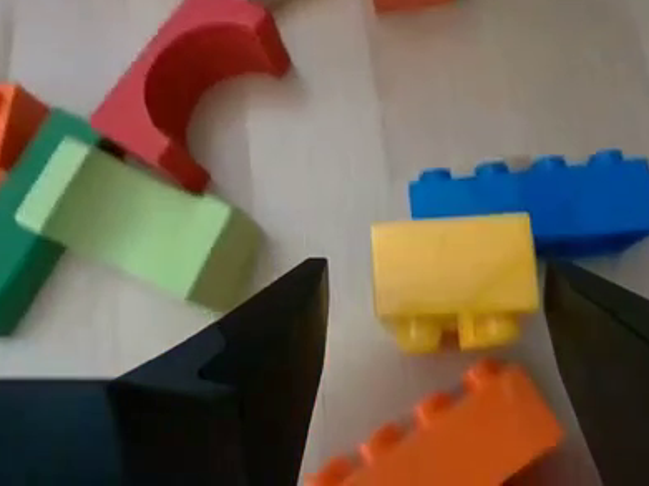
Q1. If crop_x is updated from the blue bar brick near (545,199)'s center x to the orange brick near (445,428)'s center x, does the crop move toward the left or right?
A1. left

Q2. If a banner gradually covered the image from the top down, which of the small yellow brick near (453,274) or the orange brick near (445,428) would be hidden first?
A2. the small yellow brick

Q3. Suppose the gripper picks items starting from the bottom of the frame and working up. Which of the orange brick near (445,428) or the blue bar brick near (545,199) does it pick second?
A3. the blue bar brick

